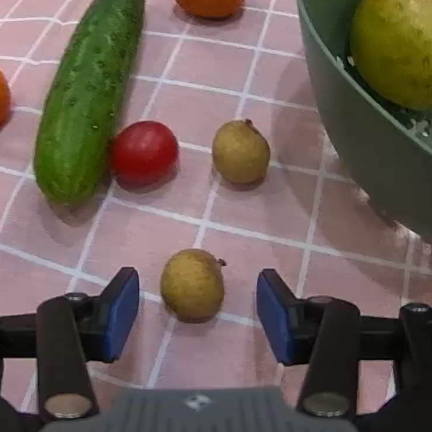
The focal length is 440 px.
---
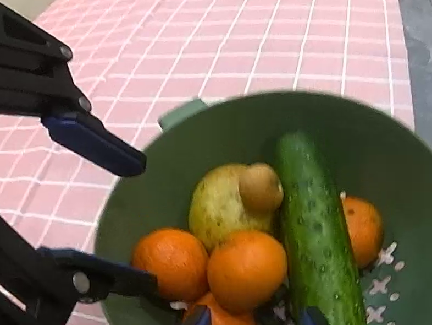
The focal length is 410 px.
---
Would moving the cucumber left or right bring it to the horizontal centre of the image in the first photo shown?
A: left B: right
B
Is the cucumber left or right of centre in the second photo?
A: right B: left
A
